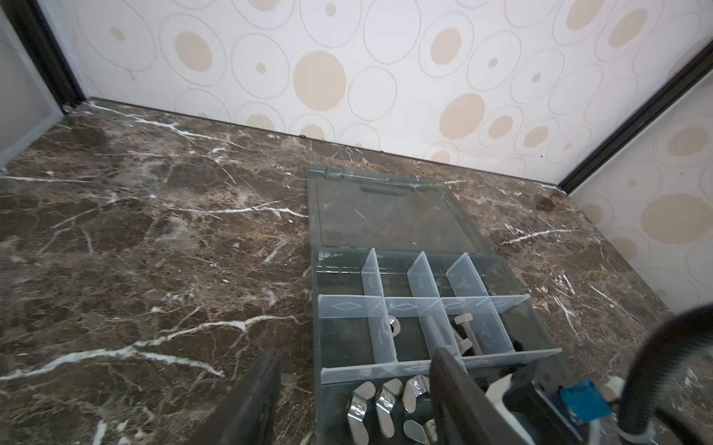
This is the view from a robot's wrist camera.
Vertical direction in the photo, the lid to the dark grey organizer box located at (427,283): down.
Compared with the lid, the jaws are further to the left in the image.
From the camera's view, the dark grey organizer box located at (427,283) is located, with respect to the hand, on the right.
